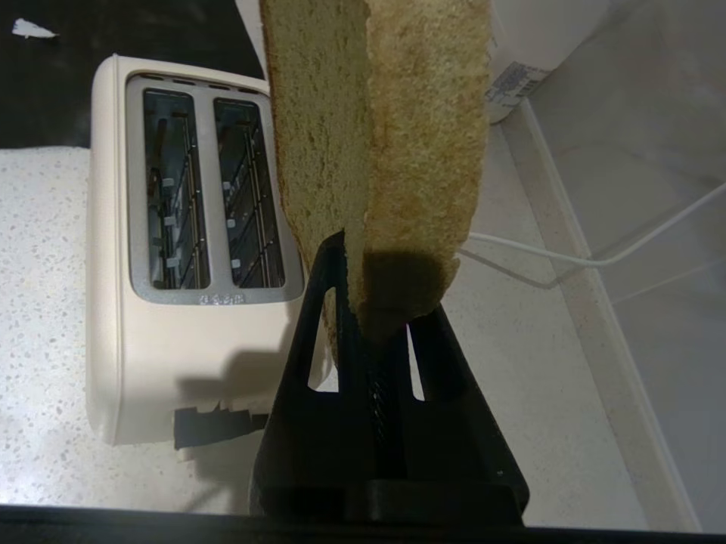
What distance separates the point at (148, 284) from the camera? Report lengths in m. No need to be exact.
The point at (148, 284) sits about 0.21 meters away.
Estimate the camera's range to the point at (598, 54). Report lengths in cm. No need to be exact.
Estimated at 60 centimeters.
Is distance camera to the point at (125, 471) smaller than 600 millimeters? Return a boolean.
true
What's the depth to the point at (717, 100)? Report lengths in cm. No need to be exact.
Around 50 centimeters.
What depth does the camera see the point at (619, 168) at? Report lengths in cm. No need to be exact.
Roughly 58 centimeters.
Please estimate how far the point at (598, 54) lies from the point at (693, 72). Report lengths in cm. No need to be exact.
About 11 centimeters apart.
